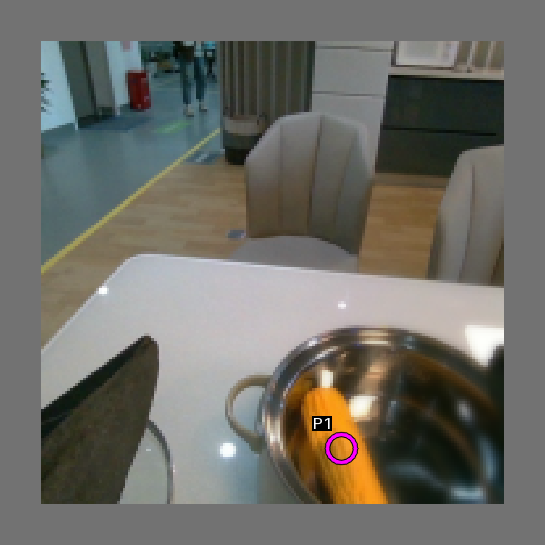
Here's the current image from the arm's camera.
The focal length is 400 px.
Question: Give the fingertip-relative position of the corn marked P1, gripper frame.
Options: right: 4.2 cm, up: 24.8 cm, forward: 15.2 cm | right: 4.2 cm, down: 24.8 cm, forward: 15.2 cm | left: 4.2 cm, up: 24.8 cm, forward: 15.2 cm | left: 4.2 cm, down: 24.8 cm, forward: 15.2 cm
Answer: right: 4.2 cm, down: 24.8 cm, forward: 15.2 cm

